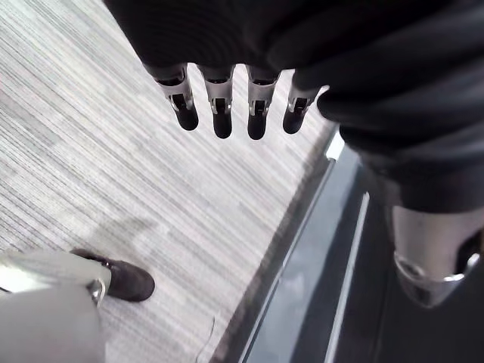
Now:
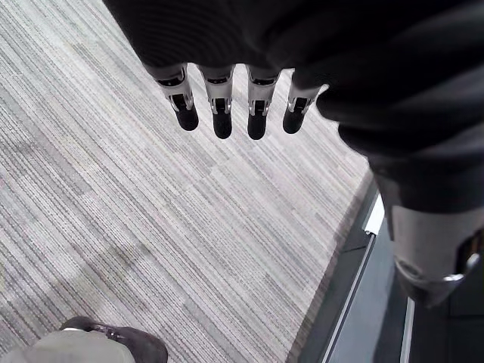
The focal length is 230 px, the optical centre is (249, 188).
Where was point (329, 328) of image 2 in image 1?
[292, 238]
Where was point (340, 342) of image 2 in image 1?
[300, 246]
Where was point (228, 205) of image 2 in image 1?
[199, 145]
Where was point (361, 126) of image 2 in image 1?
on the gripper
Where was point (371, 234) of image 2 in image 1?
[332, 160]
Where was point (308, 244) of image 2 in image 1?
[278, 175]
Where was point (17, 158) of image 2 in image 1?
out of view
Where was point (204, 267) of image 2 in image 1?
[184, 201]
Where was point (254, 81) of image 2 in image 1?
on the gripper
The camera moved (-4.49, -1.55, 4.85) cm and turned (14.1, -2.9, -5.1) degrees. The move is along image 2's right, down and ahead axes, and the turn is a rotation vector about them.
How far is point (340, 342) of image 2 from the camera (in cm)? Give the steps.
Same point in image 1: (300, 246)
Lens distortion: small
With the camera's turn undone = (300, 246) rotated by (-14.1, 2.9, 5.1) degrees = (310, 318)
Parallax in x = 310 - 340 = -30 px
Pixels from centre = 310 - 249 = 61 px
Depth = (focal length * move right - pixels from centre * move ahead) / parallax = (230 * (-4.49) - 61 * 4.85) / (-30) = (-1032.7 - 295.85) / (-30) = -1328.55 / (-30) = 44.3 cm
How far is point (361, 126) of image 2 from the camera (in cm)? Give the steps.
Same point in image 1: it moves with the camera, so can't triangulate
Depth: about 6.4 cm
